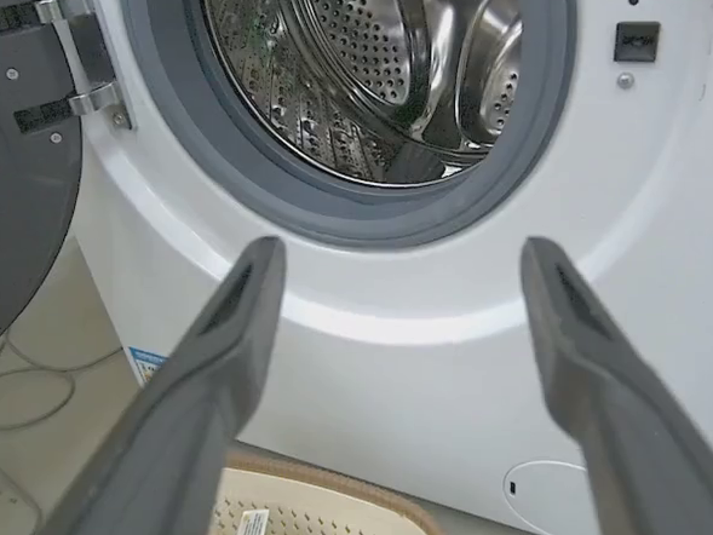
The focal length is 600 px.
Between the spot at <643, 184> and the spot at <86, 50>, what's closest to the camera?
the spot at <643, 184>

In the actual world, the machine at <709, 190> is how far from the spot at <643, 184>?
0.039 metres

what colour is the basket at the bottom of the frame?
Cream, with a brown rim

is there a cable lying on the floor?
Yes, on the left

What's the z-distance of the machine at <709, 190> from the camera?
0.317 metres

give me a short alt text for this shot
Gripper facing an open front-loading washing machine

